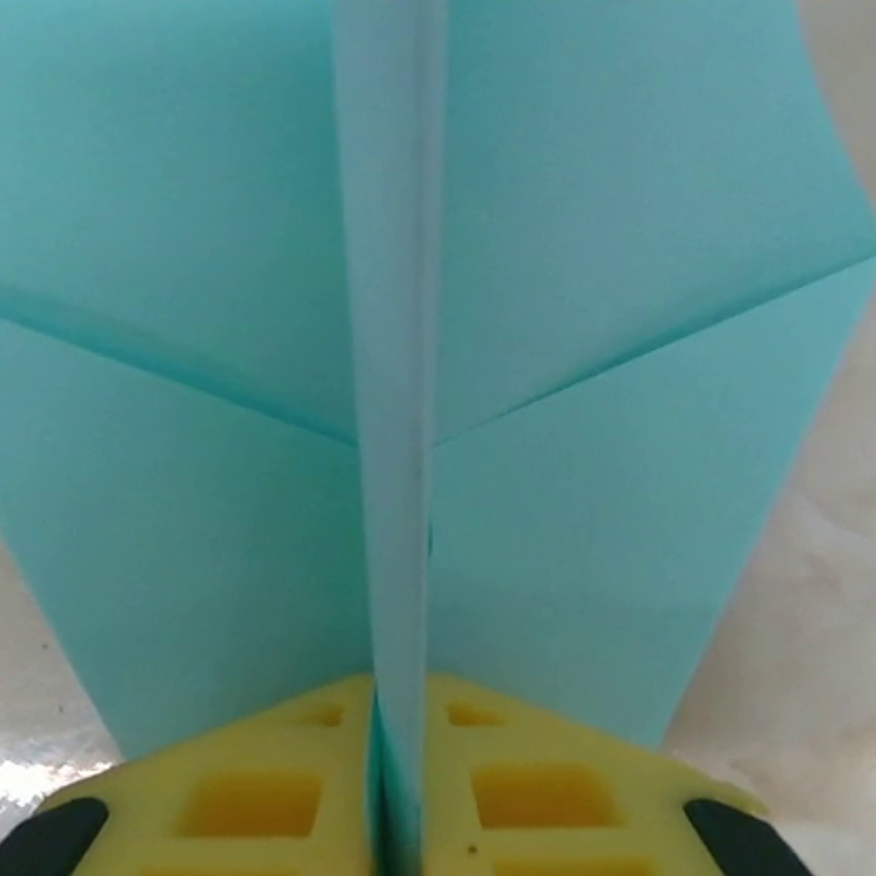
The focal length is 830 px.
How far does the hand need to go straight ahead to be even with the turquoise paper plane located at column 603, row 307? approx. 15 mm
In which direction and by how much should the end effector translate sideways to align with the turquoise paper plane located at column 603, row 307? right by 22 mm
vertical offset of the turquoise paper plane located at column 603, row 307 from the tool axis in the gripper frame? up by 43 mm
